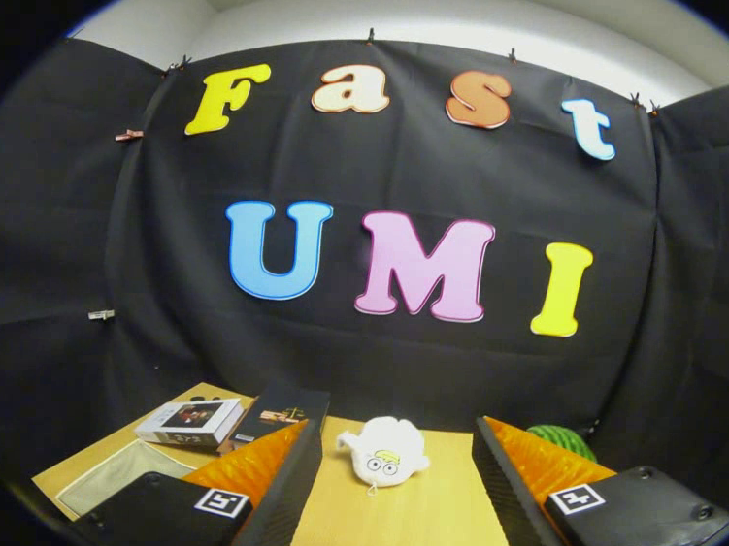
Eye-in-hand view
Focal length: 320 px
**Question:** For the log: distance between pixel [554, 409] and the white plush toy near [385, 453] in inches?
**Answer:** Around 26.3 inches.

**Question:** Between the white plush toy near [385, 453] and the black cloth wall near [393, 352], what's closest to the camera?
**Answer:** The white plush toy.

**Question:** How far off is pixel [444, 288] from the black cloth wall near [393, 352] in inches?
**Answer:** Around 9.9 inches.

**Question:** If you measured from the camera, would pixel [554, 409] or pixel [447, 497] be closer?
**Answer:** Pixel [447, 497].

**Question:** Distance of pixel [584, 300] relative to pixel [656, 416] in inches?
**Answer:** Around 20.6 inches.

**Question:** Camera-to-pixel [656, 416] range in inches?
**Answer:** Around 22.2 inches.

